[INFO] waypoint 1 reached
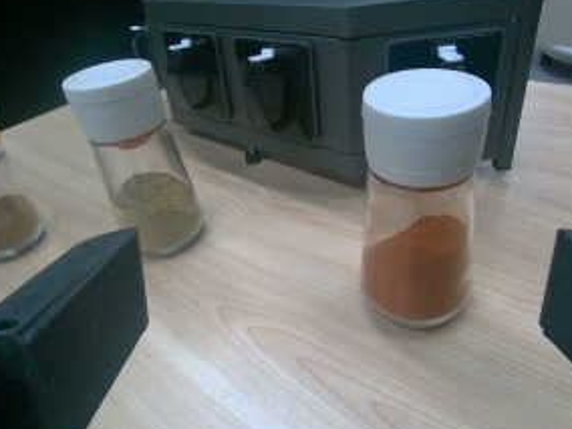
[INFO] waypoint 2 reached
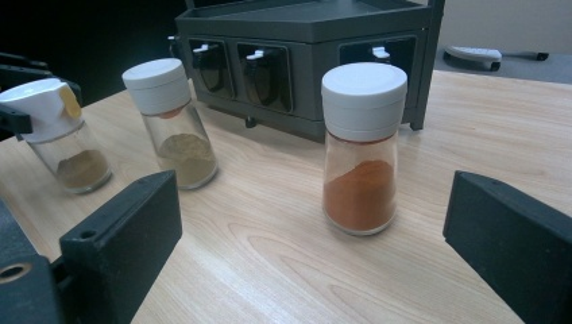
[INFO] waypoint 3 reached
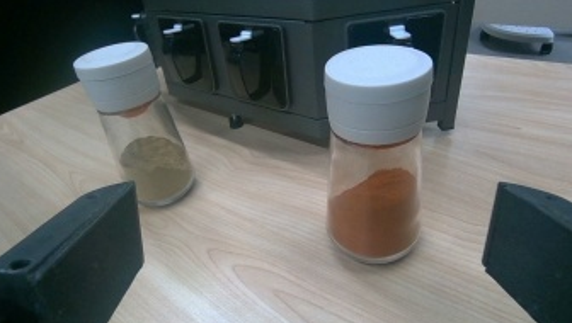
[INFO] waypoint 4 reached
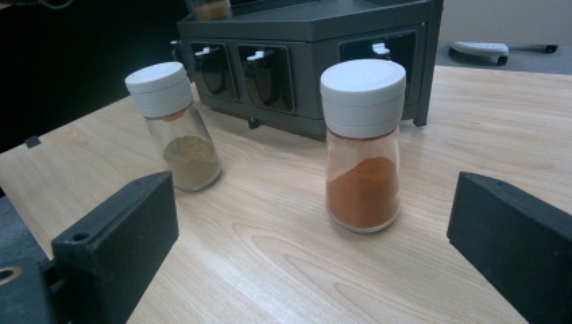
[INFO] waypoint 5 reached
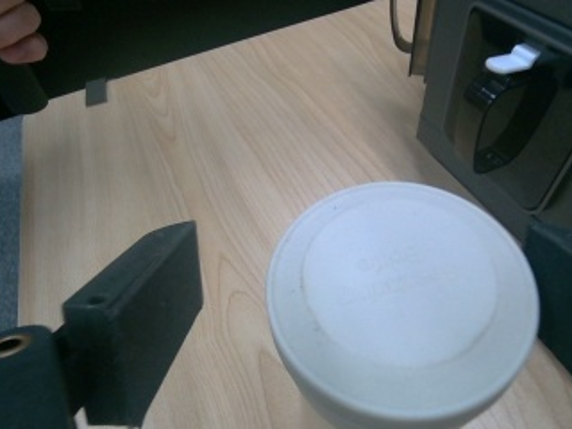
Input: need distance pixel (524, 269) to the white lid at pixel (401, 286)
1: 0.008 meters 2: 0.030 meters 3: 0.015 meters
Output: 2
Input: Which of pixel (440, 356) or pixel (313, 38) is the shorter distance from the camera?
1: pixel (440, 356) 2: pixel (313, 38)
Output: 1
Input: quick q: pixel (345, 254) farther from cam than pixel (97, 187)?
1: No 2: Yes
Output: 1
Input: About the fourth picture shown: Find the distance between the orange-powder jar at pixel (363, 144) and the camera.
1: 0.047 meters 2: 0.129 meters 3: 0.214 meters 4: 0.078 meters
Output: 3
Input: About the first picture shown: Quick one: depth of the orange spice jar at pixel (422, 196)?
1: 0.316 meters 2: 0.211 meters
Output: 2
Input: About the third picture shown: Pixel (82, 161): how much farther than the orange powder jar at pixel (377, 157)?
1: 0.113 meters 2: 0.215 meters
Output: 2
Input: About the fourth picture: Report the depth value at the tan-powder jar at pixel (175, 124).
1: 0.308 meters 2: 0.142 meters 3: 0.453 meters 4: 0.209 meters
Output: 1
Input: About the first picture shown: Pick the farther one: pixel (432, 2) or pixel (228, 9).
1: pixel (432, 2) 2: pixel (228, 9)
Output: 2
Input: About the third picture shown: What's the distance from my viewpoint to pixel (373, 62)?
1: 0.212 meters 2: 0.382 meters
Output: 1
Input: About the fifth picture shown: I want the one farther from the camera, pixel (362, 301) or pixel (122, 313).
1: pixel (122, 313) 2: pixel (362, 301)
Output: 2
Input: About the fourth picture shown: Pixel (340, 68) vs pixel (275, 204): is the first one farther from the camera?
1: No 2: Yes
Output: 1
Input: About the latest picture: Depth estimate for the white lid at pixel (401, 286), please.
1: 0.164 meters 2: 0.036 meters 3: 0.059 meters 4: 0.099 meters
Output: 4
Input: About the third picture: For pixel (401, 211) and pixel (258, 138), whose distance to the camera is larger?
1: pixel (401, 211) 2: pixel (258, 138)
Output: 2
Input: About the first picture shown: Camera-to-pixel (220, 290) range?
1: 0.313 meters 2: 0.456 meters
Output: 1
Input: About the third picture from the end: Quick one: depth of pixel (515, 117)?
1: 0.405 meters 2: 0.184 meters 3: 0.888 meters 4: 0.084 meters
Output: 1
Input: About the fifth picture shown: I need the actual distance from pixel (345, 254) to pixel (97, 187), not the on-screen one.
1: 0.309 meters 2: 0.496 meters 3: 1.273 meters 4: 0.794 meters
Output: 1
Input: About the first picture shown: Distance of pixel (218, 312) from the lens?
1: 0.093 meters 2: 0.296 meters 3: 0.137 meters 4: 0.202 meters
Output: 2
